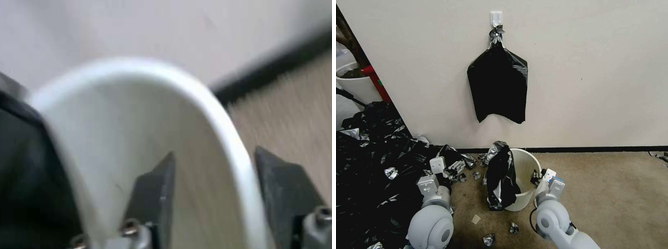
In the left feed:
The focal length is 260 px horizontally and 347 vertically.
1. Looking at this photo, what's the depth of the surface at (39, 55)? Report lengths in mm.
413
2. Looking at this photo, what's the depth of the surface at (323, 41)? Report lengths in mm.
470
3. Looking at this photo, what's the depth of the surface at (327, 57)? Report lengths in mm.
473
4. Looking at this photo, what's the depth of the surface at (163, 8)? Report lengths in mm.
403
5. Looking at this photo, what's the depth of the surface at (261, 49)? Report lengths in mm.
465
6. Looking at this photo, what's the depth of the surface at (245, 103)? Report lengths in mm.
500
